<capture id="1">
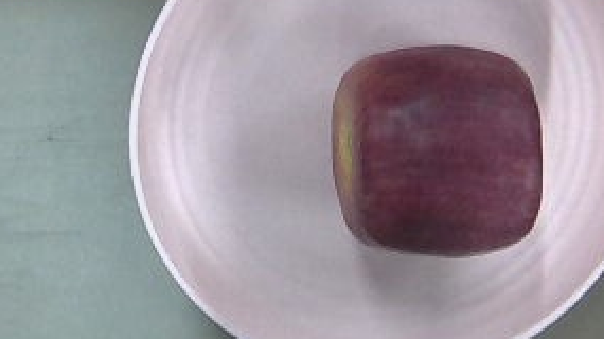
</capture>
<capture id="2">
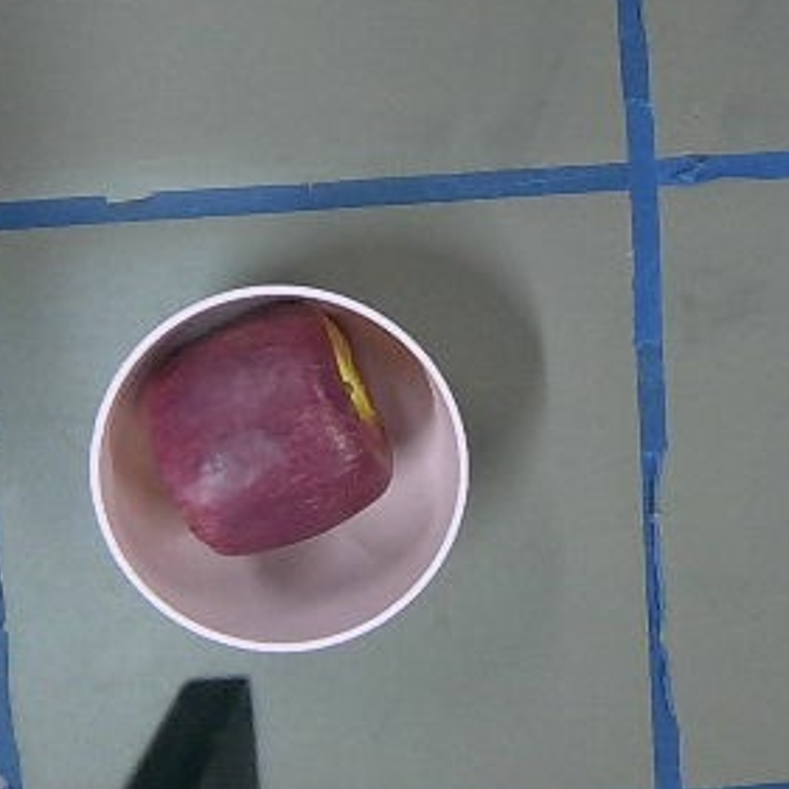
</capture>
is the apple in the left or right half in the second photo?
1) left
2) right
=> 1)
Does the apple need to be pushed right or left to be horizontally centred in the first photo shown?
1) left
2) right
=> 1)
